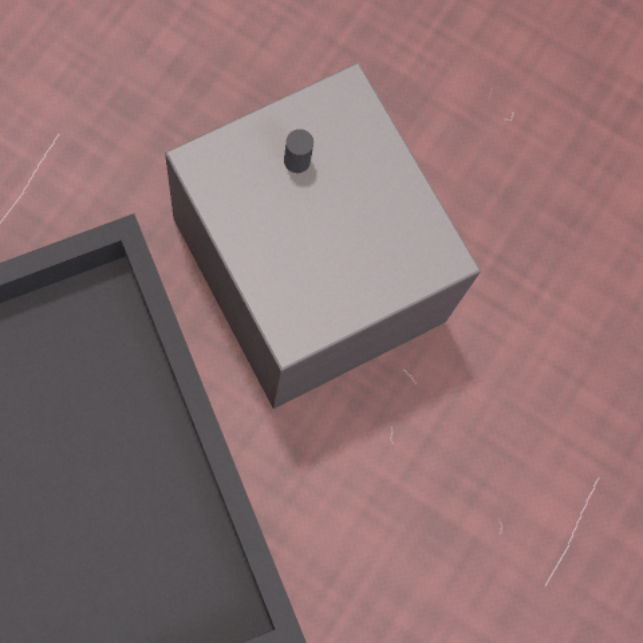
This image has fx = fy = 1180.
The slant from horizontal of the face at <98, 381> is 0°.
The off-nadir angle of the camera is 16°.
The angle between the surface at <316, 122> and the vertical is 90°.
